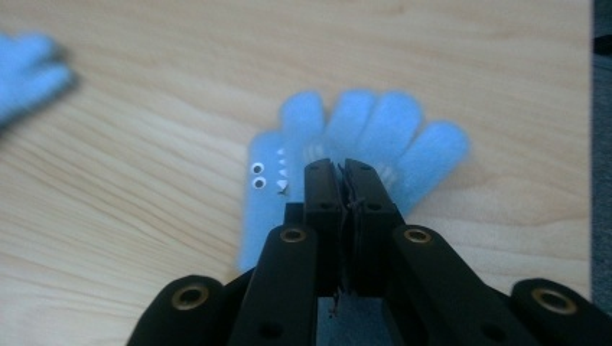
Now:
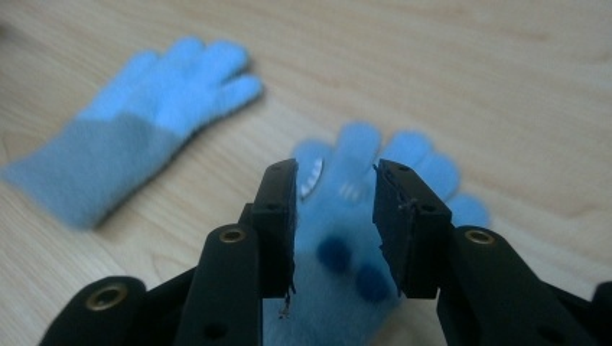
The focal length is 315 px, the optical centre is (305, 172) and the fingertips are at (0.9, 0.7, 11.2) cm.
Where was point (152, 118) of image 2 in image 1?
out of view
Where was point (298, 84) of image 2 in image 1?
[113, 68]
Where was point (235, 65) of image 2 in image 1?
[37, 55]
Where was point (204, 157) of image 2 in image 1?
[11, 156]
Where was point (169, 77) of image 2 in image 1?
out of view
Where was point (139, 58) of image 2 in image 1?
out of view
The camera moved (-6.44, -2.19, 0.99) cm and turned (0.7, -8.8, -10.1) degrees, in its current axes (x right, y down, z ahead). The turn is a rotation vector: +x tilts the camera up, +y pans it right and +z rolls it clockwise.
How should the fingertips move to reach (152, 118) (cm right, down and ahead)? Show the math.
Same point in image 1: out of view, so can't triangulate
Depth ≈ 16.1 cm
Right of the camera = (x - centre x) * depth / focal length = (152 - 305) * 16.1 / 315 = -7.8 cm
Down from the camera = (y - centre y) * depth / focal length = (118 - 172) * 16.1 / 315 = -2.8 cm
Offset = (right, down, depth) - fingertips = (-7.8, -2.8, 16.1) - (0.9, 0.7, 11.2) = (-8.7, -3.5, 4.9) cm
Between the fingers? no
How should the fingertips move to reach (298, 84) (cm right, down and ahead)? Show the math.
Same point in image 1: (113, 68)
Lens distortion: small
Corrected for the turn = (113, 68) rotated by (-0.7, 8.8, 10.1) degrees = (193, 54)
Parallax in x = 193 - 298 = -105 px
Pixels from centre = 193 - 305 = -112 px
Depth = (focal length * move right - pixels from centre * move ahead) / parallax = (315 * (-6.44) - (-112) * 0.99) / (-105) = (-2028.6 - (-110.88)) / (-105) = -1917.72 / (-105) = 18.3 cm
Right of the camera = (x - centre x) * depth / focal length = (298 - 305) * 18.3 / 315 = -0.4 cm
Down from the camera = (y - centre y) * depth / focal length = (84 - 172) * 18.3 / 315 = -5.1 cm
Offset = (right, down, depth) - fingertips = (-0.4, -5.1, 18.3) - (0.9, 0.7, 11.2) = (-1.3, -5.8, 7.1) cm
Between the fingers? no
